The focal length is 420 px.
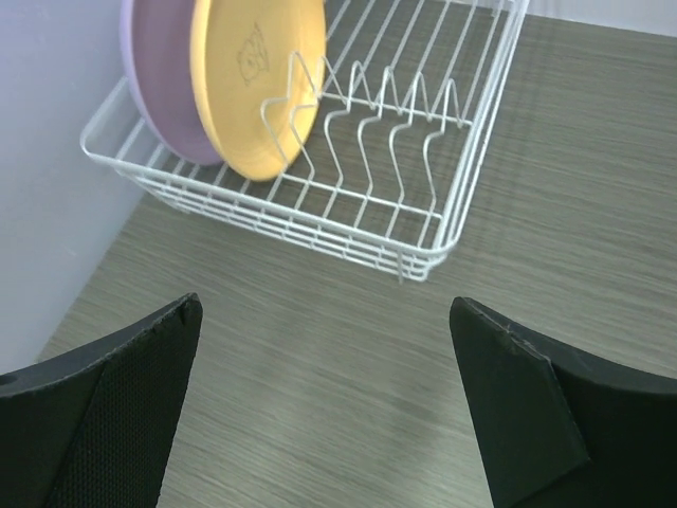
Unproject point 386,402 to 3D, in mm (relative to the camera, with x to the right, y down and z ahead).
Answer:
(38, 118, 333)

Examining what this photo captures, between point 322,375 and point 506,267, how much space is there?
0.187 metres

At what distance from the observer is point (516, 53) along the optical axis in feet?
1.530

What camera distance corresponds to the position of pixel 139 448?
0.329 feet

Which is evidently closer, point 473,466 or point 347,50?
point 473,466

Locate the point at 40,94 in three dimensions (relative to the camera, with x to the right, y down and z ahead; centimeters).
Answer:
(-24.6, -13.3, 33.8)

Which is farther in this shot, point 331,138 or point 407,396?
point 331,138

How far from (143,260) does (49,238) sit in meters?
0.083

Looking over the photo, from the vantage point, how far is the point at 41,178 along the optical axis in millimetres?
360

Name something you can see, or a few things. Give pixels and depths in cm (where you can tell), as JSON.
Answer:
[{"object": "lavender plate", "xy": [159, 86], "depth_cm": 32.8}, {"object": "racked orange-yellow plate", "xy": [253, 86], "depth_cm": 35.8}, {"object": "dish rack", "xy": [423, 250]}]

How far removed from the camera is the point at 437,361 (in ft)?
1.121

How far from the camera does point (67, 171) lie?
1.243 feet

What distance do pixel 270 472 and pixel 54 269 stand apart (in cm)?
27.7

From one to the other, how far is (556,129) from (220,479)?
448 millimetres

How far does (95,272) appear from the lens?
1.355 feet

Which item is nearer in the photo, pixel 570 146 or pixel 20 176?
pixel 20 176

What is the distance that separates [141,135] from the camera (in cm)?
43.8

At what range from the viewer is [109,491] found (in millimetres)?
87
